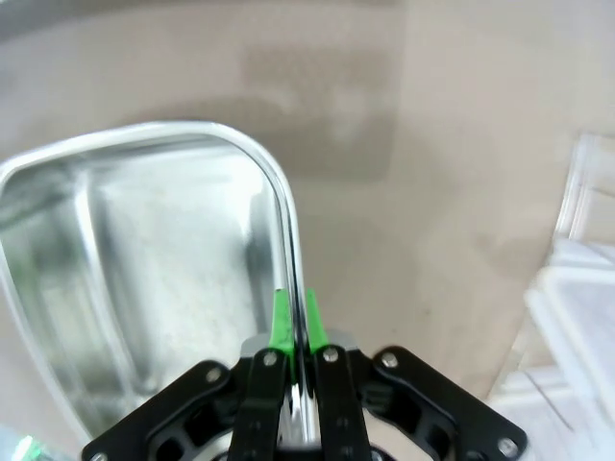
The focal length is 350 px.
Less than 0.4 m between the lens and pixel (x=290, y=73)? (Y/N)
Y
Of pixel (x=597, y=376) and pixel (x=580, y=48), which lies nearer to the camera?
Pixel (x=597, y=376)
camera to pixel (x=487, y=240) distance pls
0.213 m
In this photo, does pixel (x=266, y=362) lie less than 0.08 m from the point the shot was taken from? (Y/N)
N
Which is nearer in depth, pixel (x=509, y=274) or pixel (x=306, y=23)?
Pixel (x=306, y=23)
